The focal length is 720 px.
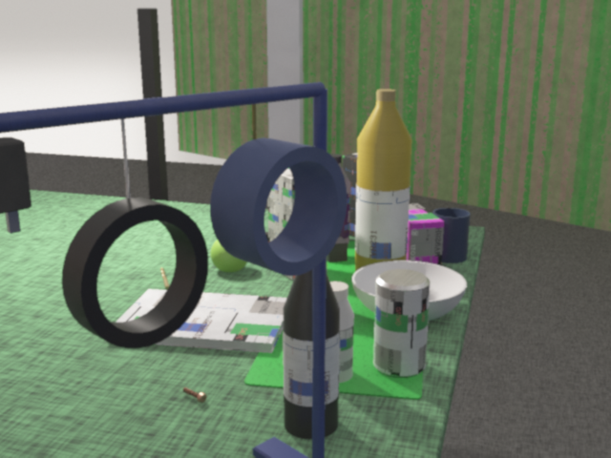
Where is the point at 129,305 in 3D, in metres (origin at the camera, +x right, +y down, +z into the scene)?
(-0.270, 0.118, 1.118)

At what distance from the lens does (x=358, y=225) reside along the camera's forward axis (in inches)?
47.47

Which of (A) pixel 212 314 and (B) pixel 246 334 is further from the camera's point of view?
(A) pixel 212 314

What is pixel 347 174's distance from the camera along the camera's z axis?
1.420 meters

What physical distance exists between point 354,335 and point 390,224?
239 mm

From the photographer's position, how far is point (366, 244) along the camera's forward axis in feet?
3.929

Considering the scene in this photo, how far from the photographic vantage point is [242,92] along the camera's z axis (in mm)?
527

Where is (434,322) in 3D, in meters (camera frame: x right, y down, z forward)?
(0.189, 0.137, 1.054)

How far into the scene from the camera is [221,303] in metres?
1.082

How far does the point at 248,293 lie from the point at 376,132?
328 mm

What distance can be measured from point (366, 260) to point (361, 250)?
0.063ft

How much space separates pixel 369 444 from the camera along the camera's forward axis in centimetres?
76.3

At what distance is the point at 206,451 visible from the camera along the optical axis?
75.2 cm

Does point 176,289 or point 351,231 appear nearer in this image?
point 176,289

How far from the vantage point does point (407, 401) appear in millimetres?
845

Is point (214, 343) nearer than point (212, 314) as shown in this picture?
Yes

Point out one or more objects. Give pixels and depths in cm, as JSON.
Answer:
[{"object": "block", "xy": [338, 252], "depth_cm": 129.3}, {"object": "can", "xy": [401, 322], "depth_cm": 86.7}, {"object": "bottle", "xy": [383, 185], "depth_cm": 115.7}, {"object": "mug", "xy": [454, 234], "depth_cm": 128.1}]

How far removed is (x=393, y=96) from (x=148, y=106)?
729 millimetres
